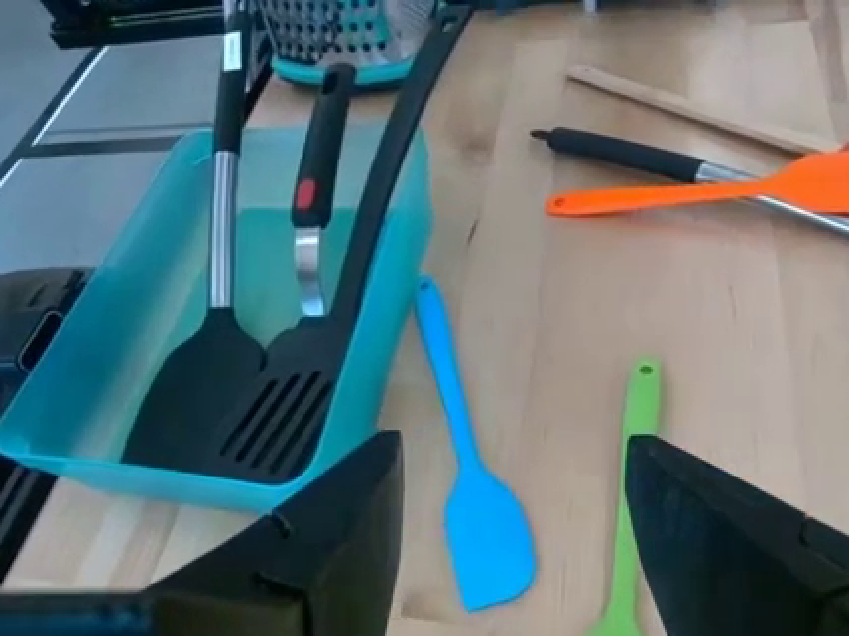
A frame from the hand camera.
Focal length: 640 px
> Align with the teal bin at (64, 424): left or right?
Left.
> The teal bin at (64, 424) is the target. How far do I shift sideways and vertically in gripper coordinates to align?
Left: 9.8 inches; down: 4.7 inches.
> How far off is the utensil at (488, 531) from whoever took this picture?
Roughly 12.6 inches.
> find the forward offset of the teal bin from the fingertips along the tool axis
Roughly 9.7 inches.
